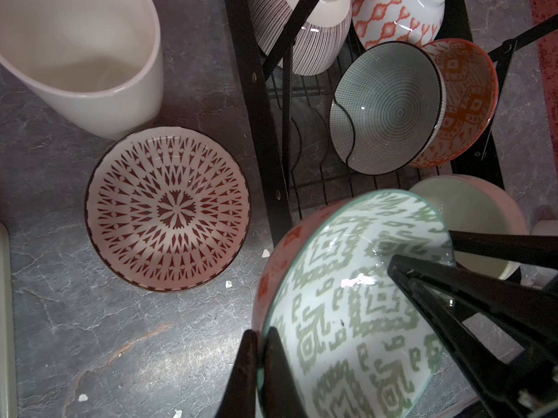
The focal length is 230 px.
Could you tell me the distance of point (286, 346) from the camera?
13.6cm

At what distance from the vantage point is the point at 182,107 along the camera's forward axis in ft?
0.747

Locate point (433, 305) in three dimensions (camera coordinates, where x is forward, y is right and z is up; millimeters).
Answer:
(135, 83, -49)

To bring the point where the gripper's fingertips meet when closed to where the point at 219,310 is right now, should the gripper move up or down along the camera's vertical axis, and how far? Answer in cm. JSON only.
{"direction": "down", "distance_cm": 4.4}

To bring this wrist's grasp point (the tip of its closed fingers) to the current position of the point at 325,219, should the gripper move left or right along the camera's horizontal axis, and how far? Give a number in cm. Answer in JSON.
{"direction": "right", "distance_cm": 2.6}

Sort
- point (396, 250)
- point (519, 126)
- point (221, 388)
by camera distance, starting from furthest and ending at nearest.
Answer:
point (519, 126), point (221, 388), point (396, 250)

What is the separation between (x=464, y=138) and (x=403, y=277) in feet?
0.606

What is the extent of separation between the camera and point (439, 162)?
263 mm

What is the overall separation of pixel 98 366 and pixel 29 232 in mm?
119

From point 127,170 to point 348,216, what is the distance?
0.537 feet

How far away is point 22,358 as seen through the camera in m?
0.168

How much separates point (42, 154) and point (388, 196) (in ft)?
0.851

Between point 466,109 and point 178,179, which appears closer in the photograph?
point 178,179

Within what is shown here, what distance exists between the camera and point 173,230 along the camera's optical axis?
0.205 meters

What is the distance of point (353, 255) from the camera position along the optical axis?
0.507ft

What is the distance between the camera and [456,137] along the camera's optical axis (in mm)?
262

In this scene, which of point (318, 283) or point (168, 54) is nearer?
point (318, 283)

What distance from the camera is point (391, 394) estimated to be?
136 mm

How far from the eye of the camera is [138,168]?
182mm

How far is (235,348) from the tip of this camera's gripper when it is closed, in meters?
0.165

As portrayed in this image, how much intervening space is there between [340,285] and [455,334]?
6.0 cm

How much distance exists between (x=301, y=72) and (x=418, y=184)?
6.85 inches

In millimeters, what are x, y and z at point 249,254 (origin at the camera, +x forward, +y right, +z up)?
(246, -31, -45)

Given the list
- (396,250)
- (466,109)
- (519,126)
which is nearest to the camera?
(396,250)

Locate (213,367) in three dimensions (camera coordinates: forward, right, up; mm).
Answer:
(224, -64, -144)

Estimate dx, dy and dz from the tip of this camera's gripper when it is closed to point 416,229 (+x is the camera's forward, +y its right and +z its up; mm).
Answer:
(36, 80, 40)
